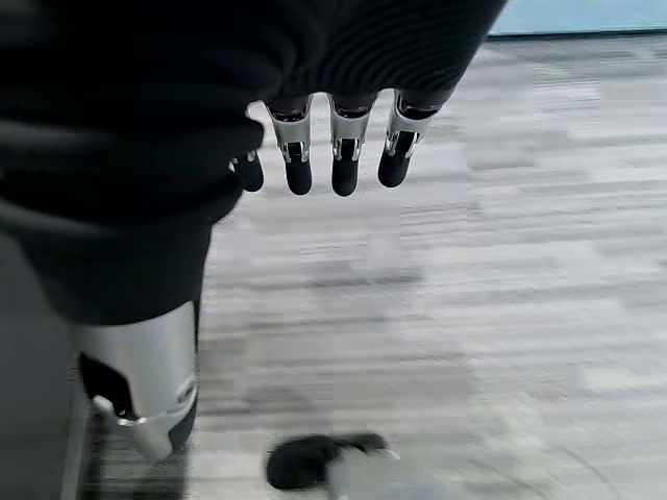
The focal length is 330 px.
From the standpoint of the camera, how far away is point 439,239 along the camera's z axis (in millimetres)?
610

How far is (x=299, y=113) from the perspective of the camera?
0.14 meters

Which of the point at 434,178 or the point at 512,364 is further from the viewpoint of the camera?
the point at 434,178

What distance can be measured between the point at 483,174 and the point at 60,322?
0.70 metres

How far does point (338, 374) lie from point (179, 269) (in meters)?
0.52

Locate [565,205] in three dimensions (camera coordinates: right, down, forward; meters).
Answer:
(0.462, -0.114, 0.615)

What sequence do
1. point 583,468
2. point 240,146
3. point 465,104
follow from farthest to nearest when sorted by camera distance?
1. point 465,104
2. point 583,468
3. point 240,146

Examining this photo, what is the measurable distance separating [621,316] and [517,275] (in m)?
0.17

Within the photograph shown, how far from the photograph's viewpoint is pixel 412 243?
0.61m

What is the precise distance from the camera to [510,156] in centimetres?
65.7

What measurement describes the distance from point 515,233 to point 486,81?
366mm

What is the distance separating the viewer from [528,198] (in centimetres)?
62.5

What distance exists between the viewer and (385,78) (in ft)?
0.27

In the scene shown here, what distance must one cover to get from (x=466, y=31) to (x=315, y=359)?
53.3cm

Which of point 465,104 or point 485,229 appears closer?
point 485,229

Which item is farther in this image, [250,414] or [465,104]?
[465,104]

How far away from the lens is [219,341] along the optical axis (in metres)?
0.58

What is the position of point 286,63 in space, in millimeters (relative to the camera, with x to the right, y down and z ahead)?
(-6, -39, 64)

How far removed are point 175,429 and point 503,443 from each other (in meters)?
0.57

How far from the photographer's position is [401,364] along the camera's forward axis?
1.798ft

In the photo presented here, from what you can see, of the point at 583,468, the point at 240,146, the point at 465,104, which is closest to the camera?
the point at 240,146

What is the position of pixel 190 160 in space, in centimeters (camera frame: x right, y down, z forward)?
(-2.1, -1.8, 5.5)

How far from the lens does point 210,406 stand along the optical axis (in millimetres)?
549
